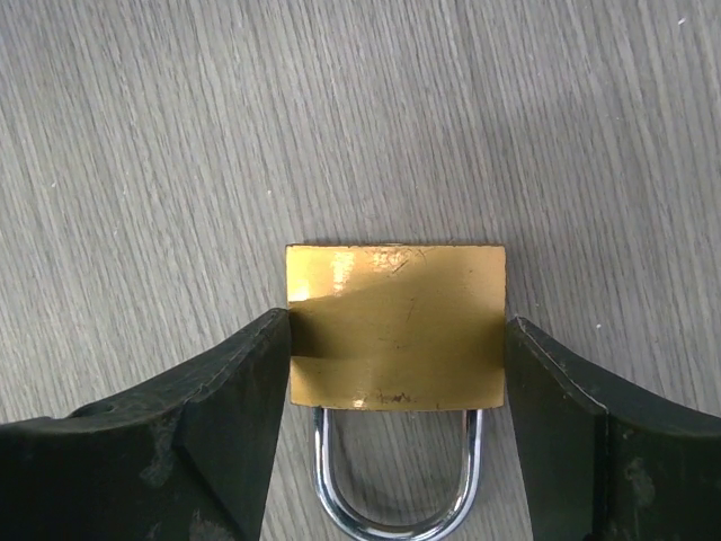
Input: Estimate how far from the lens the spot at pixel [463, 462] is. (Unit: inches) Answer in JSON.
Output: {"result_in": 6.3}
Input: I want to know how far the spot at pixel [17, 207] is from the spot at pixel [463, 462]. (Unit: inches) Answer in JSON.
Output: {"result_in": 6.9}
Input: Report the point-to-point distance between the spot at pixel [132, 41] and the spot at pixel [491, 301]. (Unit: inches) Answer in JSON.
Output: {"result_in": 5.7}
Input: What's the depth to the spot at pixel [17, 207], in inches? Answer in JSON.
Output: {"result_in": 7.1}
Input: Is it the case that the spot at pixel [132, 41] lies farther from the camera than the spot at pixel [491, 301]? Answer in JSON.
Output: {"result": true}
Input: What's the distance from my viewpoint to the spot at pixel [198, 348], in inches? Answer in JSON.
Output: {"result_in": 6.8}
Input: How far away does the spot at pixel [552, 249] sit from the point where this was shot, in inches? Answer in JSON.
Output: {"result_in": 6.0}
